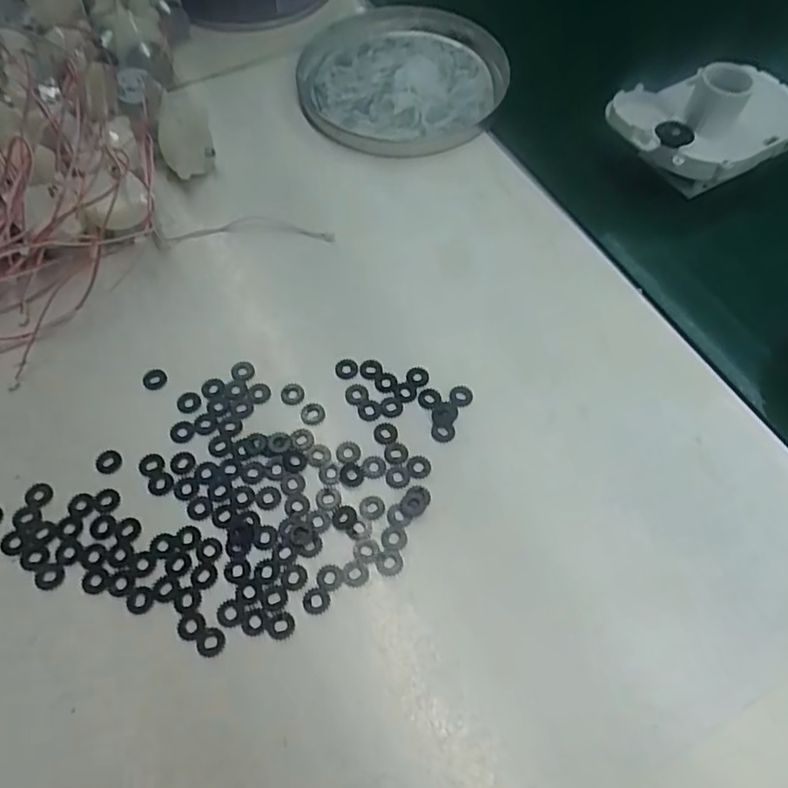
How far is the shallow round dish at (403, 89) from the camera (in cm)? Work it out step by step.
Edges: (296, 80), (509, 80)
True size: about 13.7 cm
Size in pixels = 509 - 296 = 213 px
Focal length: about 580 px
Depth = focal length * true size / size in pixels = 580 * 13.7 / 213 = 37.3 cm
